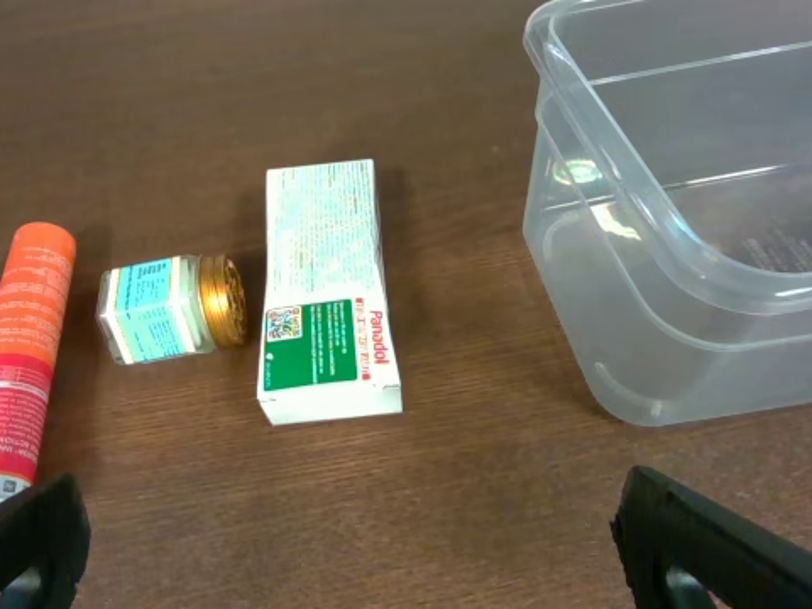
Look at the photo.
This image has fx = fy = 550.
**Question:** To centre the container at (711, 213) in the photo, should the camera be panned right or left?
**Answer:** right

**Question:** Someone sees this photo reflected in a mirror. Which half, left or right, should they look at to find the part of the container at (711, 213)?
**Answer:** left

